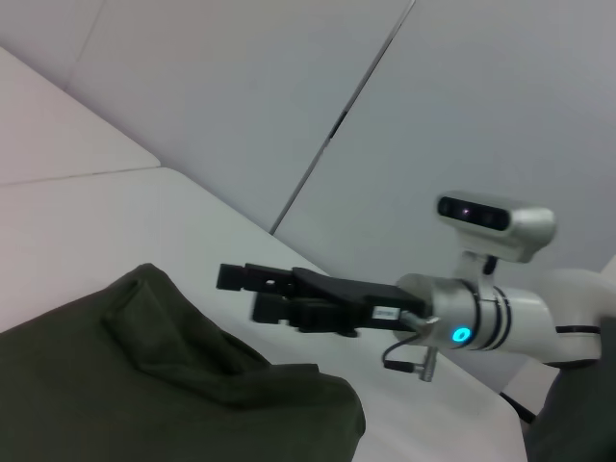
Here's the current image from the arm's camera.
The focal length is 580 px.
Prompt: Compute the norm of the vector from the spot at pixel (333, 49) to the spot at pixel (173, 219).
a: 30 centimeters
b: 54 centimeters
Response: a

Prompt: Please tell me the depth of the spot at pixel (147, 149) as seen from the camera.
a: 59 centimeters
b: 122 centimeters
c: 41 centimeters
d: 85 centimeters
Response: d

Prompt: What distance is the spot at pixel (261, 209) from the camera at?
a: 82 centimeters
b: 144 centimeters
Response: a

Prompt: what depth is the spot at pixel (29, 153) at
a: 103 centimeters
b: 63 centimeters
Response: b

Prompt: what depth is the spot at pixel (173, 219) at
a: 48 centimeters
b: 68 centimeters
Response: b

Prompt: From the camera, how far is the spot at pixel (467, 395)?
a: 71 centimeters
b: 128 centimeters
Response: a

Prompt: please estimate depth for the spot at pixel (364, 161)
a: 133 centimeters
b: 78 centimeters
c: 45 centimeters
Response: b

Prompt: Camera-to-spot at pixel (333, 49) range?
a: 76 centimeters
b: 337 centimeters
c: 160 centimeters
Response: a

